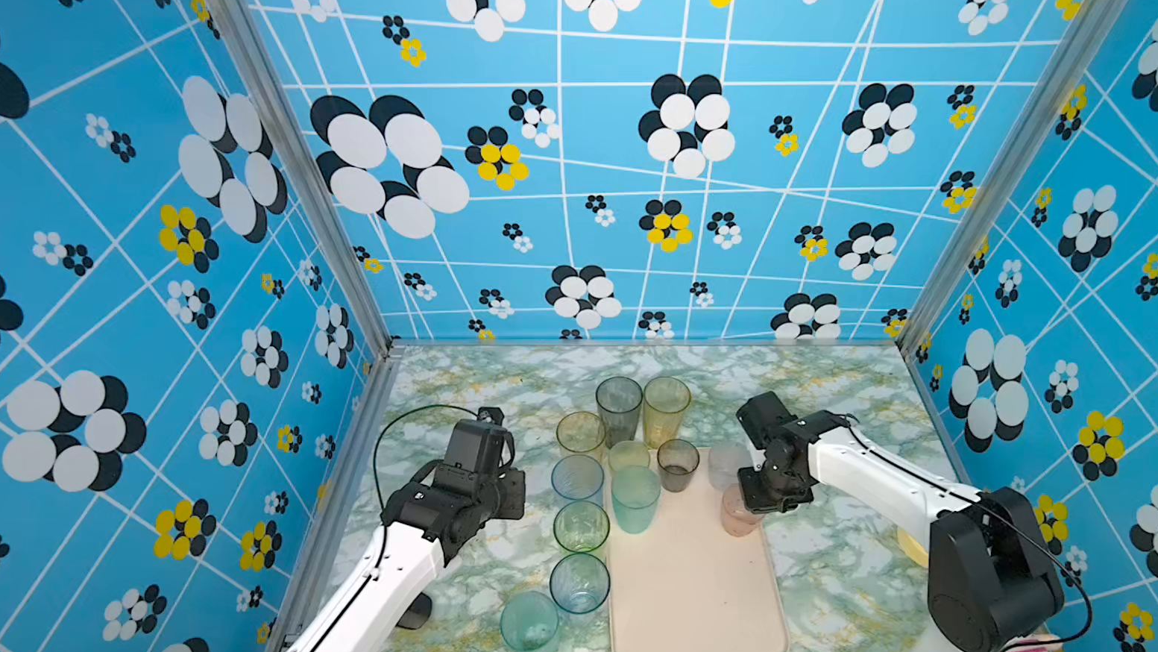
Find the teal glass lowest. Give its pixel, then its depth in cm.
(531, 624), 84.4 cm
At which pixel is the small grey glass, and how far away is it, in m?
(678, 457), 0.996 m
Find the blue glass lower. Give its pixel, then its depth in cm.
(579, 588), 85.8 cm
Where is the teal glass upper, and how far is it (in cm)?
(637, 497), 87.0 cm
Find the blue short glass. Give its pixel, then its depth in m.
(575, 477), 0.933 m
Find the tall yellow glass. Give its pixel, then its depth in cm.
(664, 409), 94.8 cm
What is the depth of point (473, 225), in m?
1.056
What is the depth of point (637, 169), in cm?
96.6
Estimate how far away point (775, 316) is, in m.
1.230
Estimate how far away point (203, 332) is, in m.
0.741
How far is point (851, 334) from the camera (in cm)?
125.8
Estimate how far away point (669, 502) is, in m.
0.984
